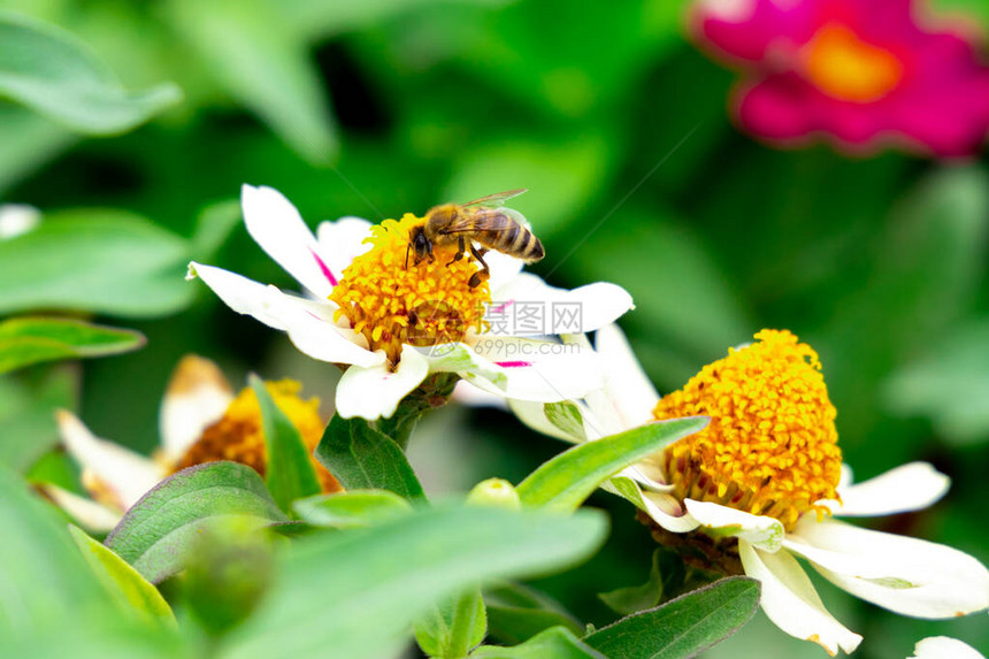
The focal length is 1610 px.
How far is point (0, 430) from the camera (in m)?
0.199
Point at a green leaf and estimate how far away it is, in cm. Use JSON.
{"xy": [599, 464], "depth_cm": 14.1}
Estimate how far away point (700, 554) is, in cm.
15.9
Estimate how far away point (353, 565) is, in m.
0.116
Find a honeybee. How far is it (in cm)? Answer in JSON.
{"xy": [476, 230], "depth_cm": 17.9}
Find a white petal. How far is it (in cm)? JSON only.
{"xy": [288, 317], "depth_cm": 14.7}
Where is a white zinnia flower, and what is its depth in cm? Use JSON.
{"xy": [409, 309], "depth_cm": 16.0}
